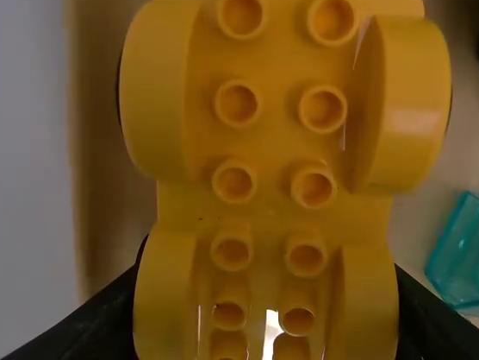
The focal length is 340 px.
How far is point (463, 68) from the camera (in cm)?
8.8
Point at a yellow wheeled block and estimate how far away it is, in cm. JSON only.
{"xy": [286, 98], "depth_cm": 6.6}
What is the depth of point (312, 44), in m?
0.064
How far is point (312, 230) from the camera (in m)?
0.074
